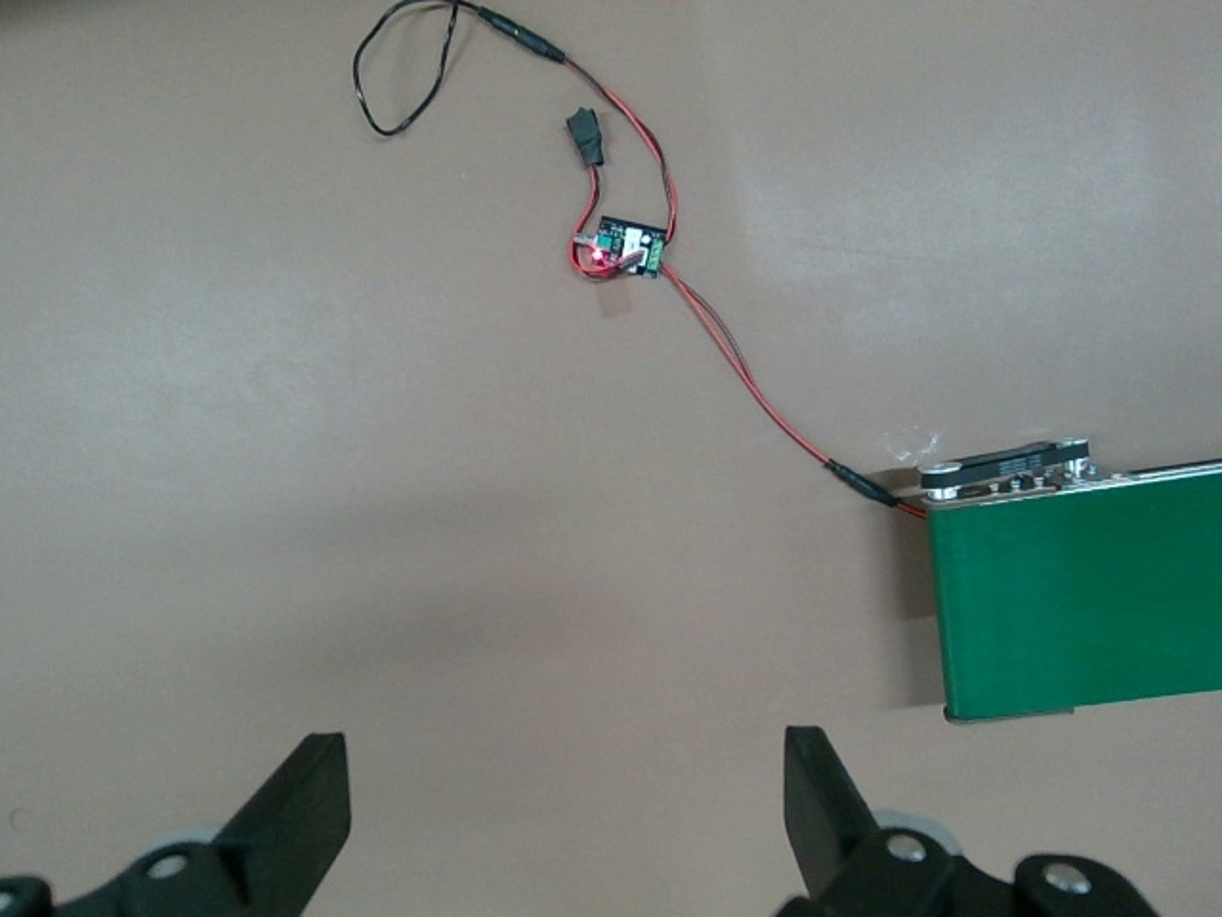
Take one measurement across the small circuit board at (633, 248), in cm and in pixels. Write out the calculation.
Real span ≈ 4.8 cm
Opposite edges: (595, 239), (660, 255)
Span in pixels = sqrt((660 - 595)^2 + (255 - 239)^2) = 67 px
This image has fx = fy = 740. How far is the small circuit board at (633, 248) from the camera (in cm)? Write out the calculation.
Distance from the camera = focal length * real span / span in pixels = 740 * 4.8 / 67 = 53.0 cm
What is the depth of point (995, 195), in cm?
51.7
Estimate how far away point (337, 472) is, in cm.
58.0
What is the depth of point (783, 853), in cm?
60.2
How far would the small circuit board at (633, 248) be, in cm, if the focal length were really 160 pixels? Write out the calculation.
Distance from the camera = focal length * real span / span in pixels = 160 * 4.8 / 67 = 11.5 cm
